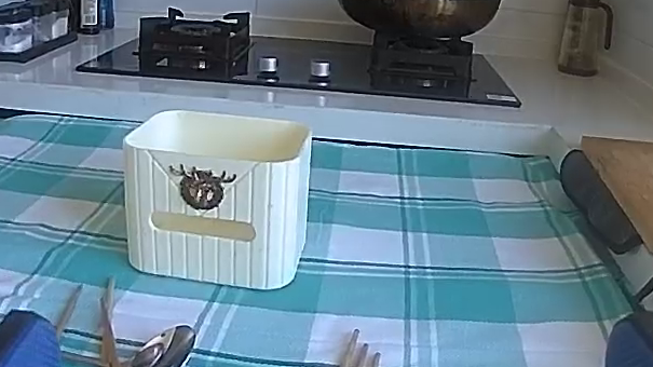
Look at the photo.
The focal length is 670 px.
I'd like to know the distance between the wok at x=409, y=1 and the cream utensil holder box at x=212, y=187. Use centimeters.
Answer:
63.3
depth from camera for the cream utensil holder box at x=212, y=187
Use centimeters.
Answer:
55.7
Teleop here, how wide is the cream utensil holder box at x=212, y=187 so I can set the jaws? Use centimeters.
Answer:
16.2
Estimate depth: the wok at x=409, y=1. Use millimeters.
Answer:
1089
